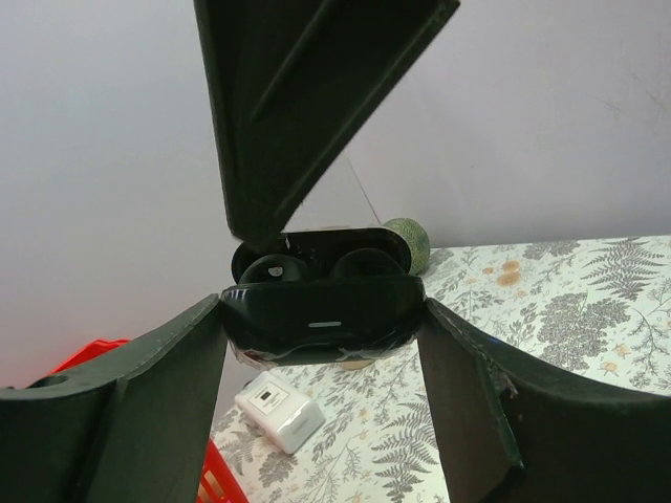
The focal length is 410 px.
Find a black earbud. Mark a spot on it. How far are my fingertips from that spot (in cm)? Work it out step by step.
Where the fingertips would meet: at (323, 305), depth: about 14.9 cm
Black earbud: at (367, 261), depth: about 14.1 cm
Ahead = object depth - fingertip depth = 14.1 - 14.9 = -0.8 cm
Right of the fingertips: about 1.5 cm
Down from the fingertips: about -1.6 cm
Distance = sqrt(ahead^2 + right^2 + down^2) = sqrt((-0.8)^2 + 1.5^2 + (-1.6)^2) = 2.3 cm
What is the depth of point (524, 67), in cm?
63.5
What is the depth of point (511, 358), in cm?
8.9
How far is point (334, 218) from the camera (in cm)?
96.6
